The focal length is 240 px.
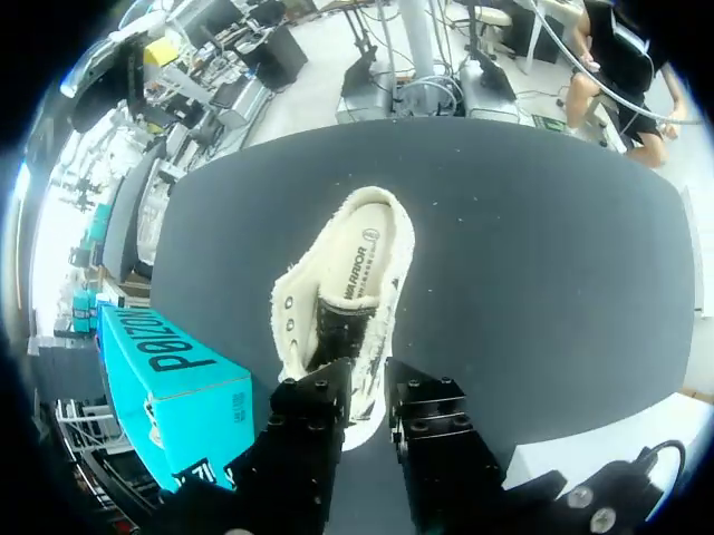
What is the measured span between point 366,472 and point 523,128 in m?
0.479

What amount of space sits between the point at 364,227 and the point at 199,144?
2382 mm

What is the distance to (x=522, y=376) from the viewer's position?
0.612ft

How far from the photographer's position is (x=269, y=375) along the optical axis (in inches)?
10.54

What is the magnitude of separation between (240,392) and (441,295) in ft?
0.897

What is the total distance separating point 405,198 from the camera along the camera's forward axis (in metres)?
0.244

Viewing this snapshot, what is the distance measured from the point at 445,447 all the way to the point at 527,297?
191 millimetres

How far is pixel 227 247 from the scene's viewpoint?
31.6cm

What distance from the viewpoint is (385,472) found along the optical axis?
8.32 inches

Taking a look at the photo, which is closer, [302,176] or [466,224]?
[466,224]

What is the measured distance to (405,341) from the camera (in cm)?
22.6

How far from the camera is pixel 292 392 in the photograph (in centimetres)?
8.3

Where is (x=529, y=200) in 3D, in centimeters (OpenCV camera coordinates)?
(17.4, -8.5, 20.4)

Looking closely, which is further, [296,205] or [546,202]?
[296,205]

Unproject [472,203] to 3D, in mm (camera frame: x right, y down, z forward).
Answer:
(108, -78, 223)

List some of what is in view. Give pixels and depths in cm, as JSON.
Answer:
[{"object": "shoe", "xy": [339, 278], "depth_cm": 22.6}]

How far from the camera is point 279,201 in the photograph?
0.968ft

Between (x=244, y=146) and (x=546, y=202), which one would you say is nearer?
(x=546, y=202)
